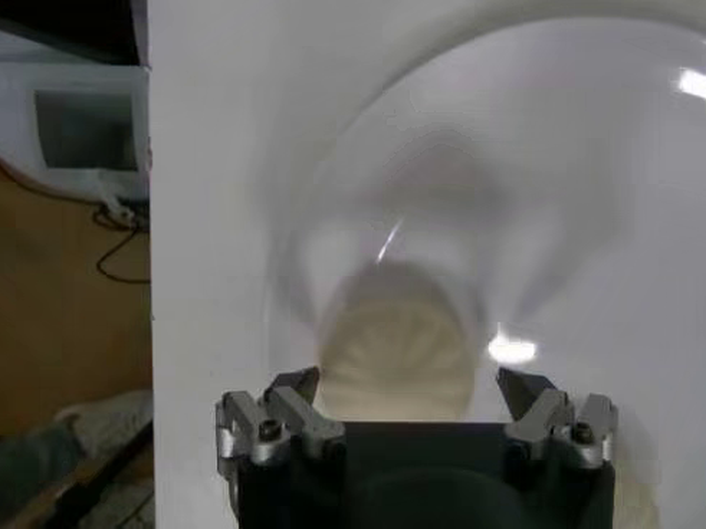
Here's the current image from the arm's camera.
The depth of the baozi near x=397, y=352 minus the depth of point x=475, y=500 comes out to 3.8 in.
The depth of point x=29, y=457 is 38.2 in.
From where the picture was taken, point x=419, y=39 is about 9.8 in away.
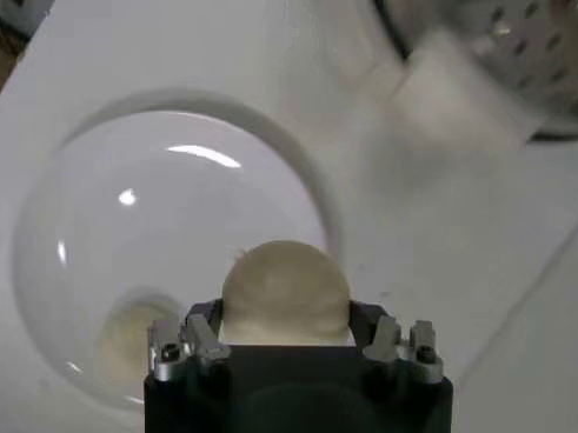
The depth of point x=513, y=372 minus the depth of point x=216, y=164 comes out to 3.9 in.
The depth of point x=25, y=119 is 14.2 in.
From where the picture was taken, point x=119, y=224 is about 15.2 in away.
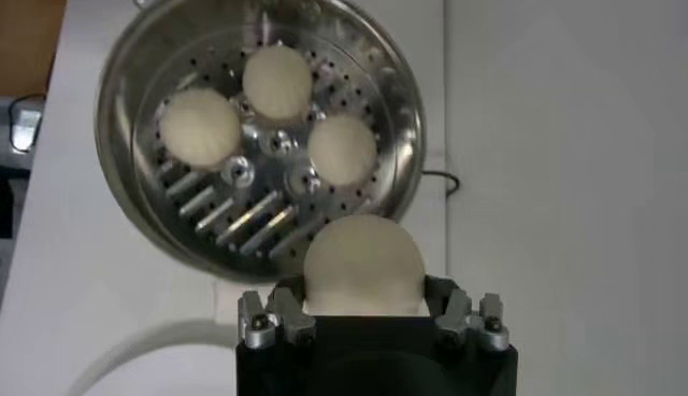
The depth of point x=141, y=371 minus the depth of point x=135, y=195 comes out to 4.6 in.
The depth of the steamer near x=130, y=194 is 11.8 in.
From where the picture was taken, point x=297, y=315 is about 6.2 in away.
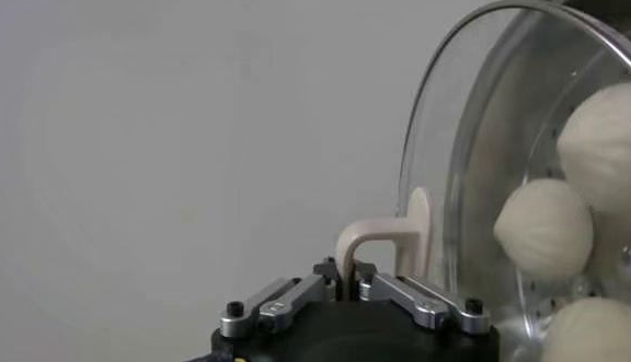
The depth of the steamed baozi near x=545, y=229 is 10.2 in.
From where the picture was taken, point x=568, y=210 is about 10.0 in away.
